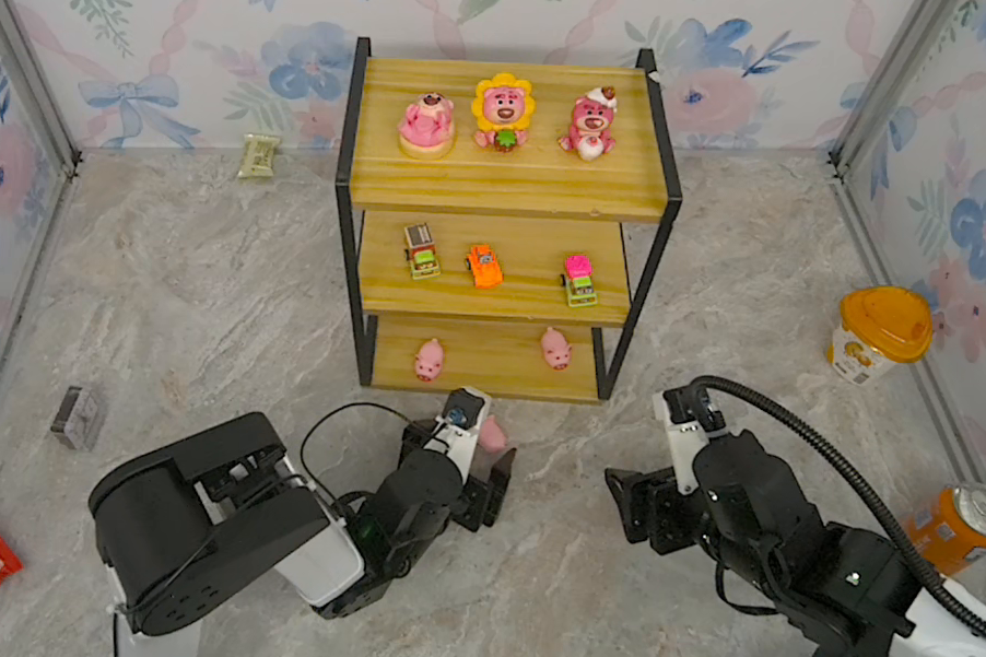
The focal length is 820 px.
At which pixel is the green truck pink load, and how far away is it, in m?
(579, 278), 0.837 m
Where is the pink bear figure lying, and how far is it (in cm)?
(590, 125), 71.6 cm
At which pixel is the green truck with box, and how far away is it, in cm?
(419, 241), 85.5 cm
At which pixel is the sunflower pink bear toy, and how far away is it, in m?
(503, 105), 0.722 m
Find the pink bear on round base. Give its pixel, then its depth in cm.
(430, 129), 72.8 cm
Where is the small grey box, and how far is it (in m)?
(78, 419), 0.906 m
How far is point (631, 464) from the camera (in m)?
0.928
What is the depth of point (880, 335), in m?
0.909
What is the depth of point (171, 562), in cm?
47.6
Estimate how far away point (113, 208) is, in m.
1.167
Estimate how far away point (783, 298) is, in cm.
107.0
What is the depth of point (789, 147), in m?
1.262
